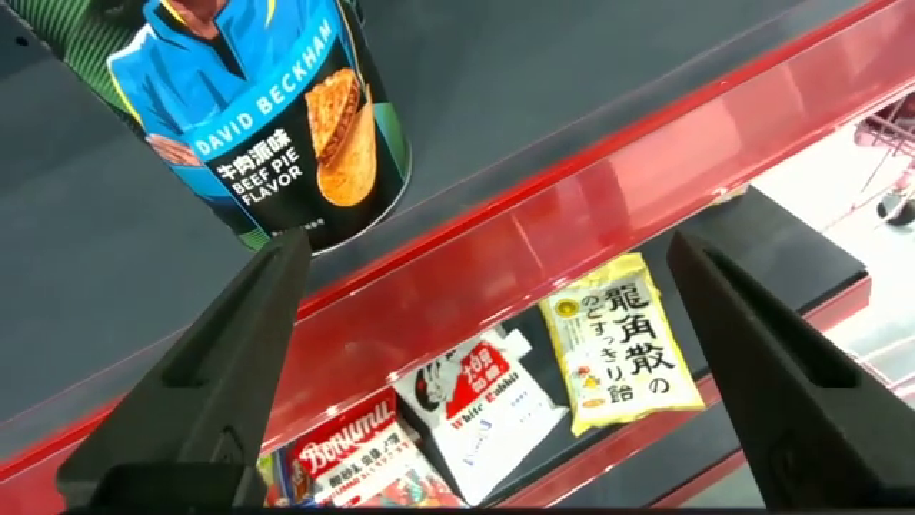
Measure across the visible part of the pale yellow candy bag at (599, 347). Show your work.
True size ~ 12.5 cm
Edges: (558, 359), (670, 329)
Size in the image = sqrt((670 - 558)**2 + (359 - 329)**2) = 116 px
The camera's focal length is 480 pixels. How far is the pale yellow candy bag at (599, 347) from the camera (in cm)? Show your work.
Depth = focal length * true size / size in the image = 480 * 12.5 / 116 = 51.7 cm
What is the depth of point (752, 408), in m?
0.091
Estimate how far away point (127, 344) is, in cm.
14.2
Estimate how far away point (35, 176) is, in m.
0.225
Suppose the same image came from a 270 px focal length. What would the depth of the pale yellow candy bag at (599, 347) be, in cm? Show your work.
Depth = focal length * true size / size in the image = 270 * 12.5 / 116 = 29.1 cm
